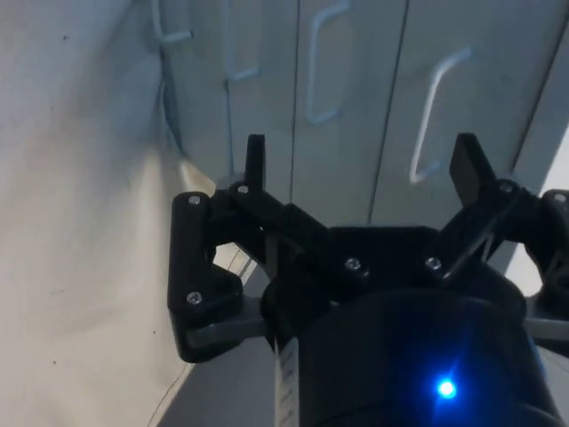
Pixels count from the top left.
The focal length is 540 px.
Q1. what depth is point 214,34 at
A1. Point 214,34 has a depth from the camera of 15.8 in.

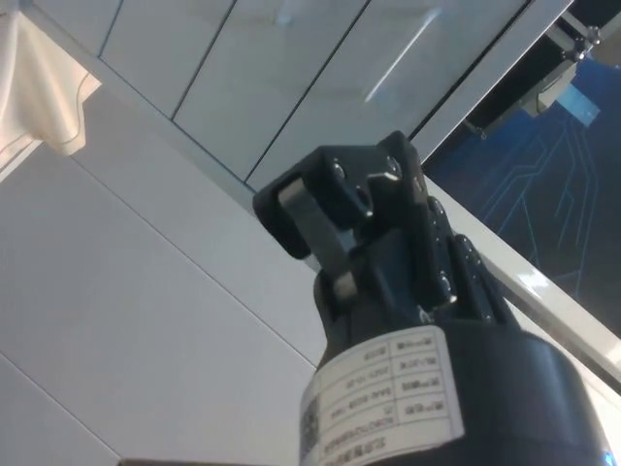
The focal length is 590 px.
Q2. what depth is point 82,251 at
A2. Point 82,251 has a depth from the camera of 50.3 in.

